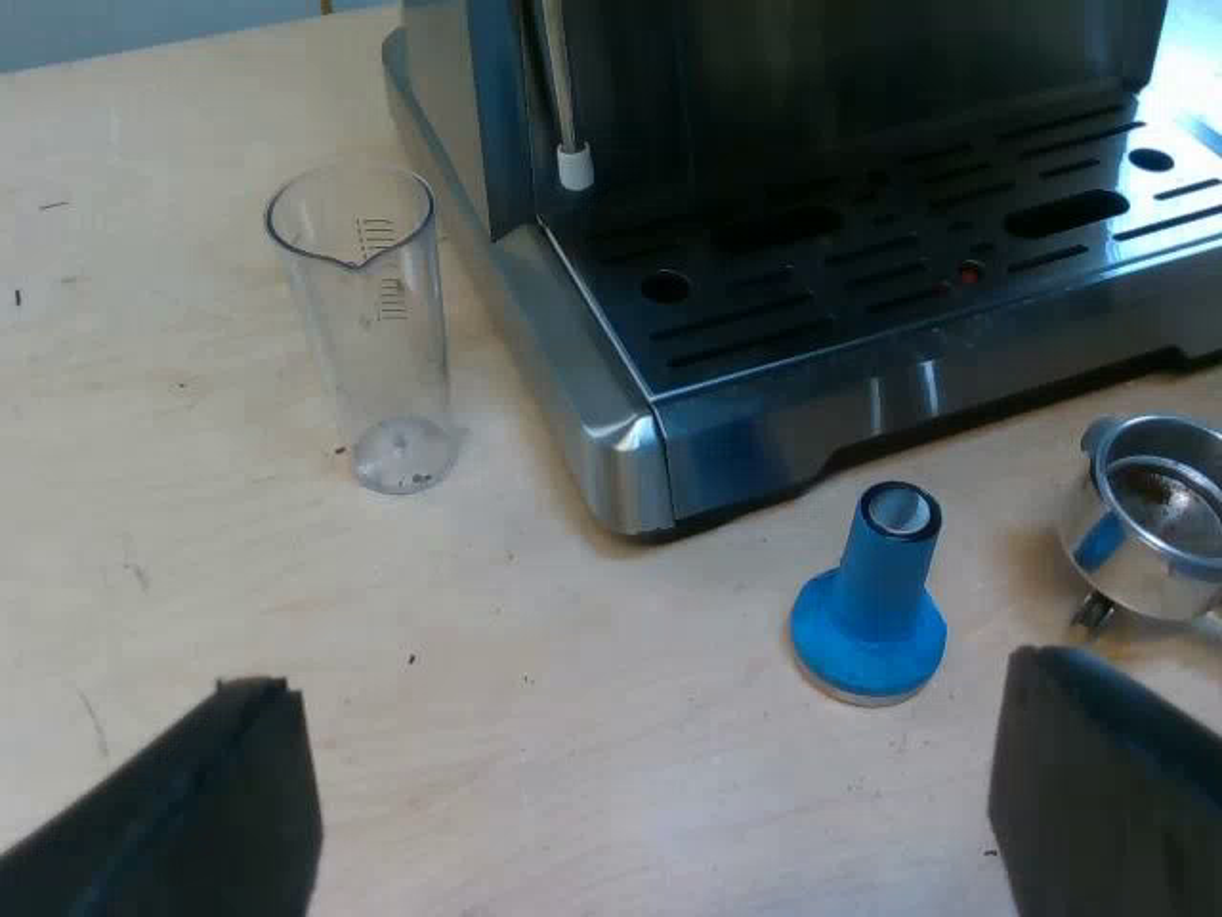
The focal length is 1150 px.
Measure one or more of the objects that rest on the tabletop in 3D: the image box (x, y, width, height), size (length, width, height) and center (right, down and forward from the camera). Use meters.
blue coffee tamper: [790, 481, 157, 226]; [0.047, 0.034, 0.071]; [0.082, 0.045, 0.359] m

